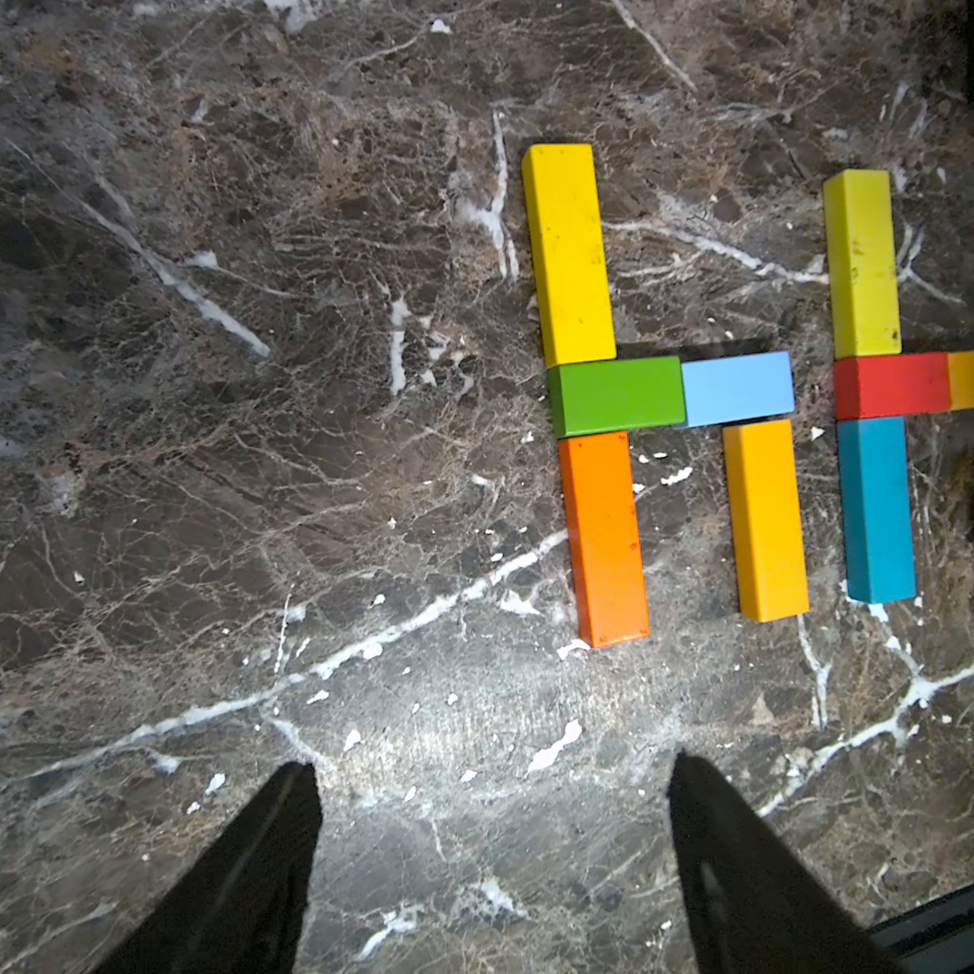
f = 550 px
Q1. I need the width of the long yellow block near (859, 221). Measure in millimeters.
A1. 34 mm.

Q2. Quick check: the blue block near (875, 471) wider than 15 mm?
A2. Yes.

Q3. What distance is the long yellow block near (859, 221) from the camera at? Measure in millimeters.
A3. 280 mm.

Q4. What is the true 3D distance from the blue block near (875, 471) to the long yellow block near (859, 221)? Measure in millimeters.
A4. 121 mm.

